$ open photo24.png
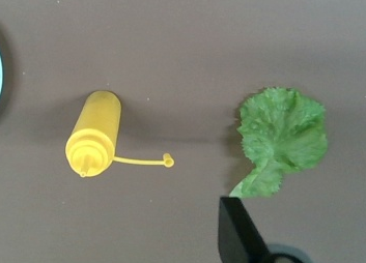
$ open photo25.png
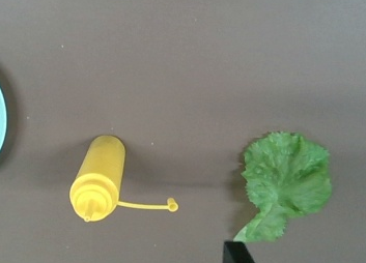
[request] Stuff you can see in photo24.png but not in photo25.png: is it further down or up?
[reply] Down.
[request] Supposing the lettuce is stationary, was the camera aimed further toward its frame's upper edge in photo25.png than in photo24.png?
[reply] Yes.
